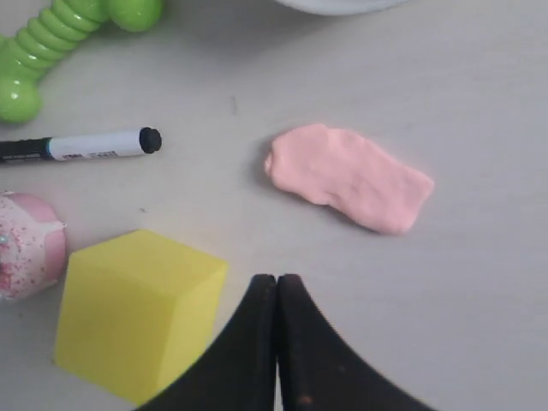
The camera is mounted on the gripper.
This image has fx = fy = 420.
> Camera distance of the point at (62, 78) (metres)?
0.269 metres.
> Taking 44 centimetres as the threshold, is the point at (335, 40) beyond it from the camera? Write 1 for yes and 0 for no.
0
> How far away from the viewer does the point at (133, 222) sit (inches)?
10.4 inches.
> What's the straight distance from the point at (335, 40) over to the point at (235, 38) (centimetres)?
5.5 centimetres.
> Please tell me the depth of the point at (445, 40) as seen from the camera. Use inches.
8.0 inches.
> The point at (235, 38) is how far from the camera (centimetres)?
23.4 centimetres.
